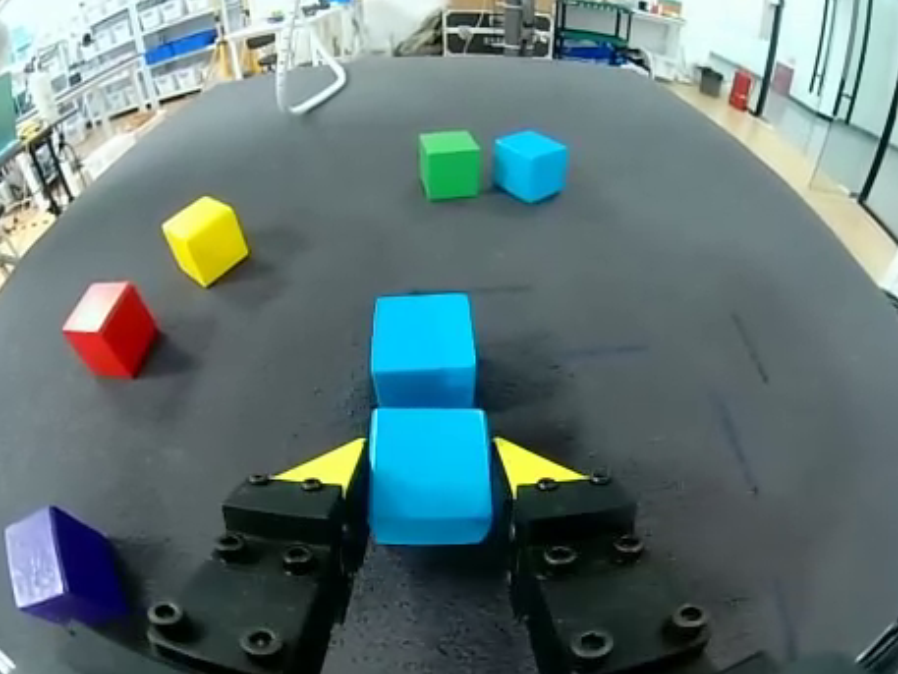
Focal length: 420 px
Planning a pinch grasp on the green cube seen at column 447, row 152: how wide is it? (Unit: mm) 33 mm
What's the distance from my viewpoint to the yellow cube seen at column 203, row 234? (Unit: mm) 170 mm
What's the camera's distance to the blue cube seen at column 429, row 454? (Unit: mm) 92 mm
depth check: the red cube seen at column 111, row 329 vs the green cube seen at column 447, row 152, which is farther the green cube
